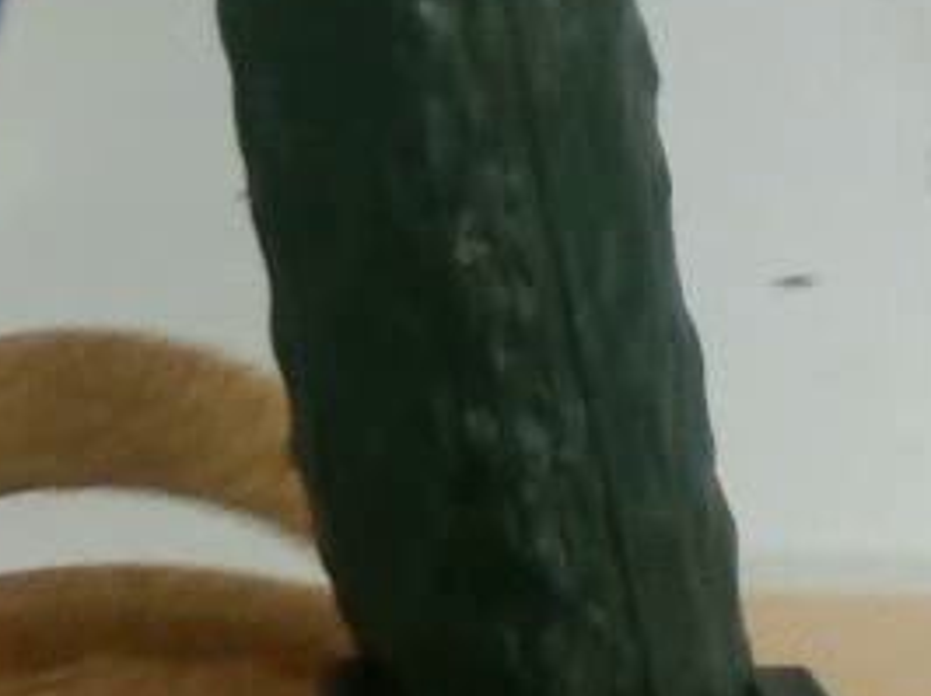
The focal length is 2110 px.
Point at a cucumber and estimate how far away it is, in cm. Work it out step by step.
Position in the image: (488, 330)
Opposite edges: (281, 367), (682, 303)
Apparent span = sqrt((682 - 281)^2 + (367 - 303)^2) = 406 px
Actual span: about 3.0 cm
Depth = focal length * actual span / apparent span = 2110 * 3.0 / 406 = 15.6 cm
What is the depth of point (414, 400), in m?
0.152
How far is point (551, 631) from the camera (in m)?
0.154
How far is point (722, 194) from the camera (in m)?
0.446
